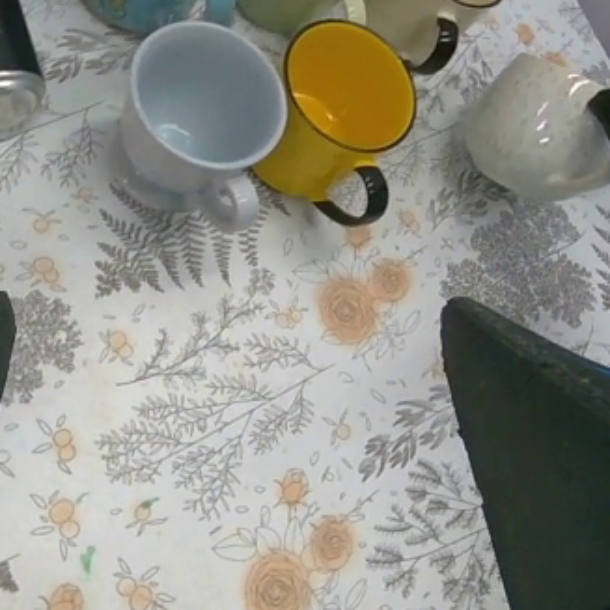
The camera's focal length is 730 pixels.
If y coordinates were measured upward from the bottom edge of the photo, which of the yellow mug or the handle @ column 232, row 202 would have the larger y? the yellow mug
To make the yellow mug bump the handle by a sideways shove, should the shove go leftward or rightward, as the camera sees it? leftward
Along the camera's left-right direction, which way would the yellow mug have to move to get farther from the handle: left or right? right
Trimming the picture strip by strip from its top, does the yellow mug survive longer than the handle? no
